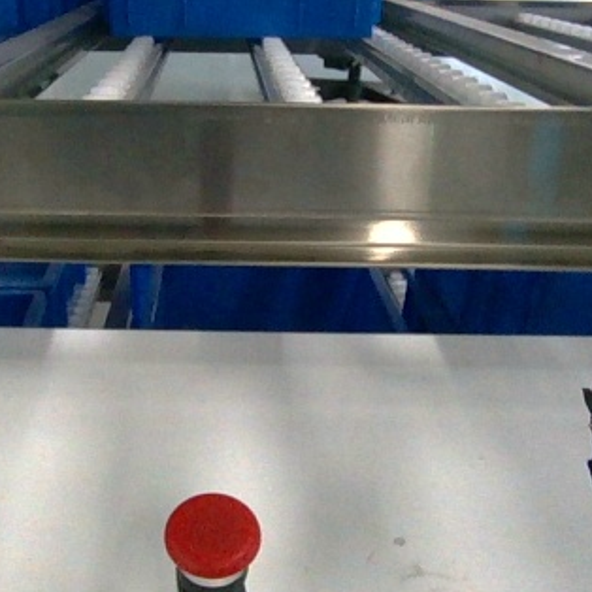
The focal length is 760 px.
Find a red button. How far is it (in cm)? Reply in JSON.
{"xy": [212, 534], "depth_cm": 30.0}
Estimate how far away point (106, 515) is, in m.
0.39
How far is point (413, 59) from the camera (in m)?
0.79
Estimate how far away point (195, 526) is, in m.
0.30
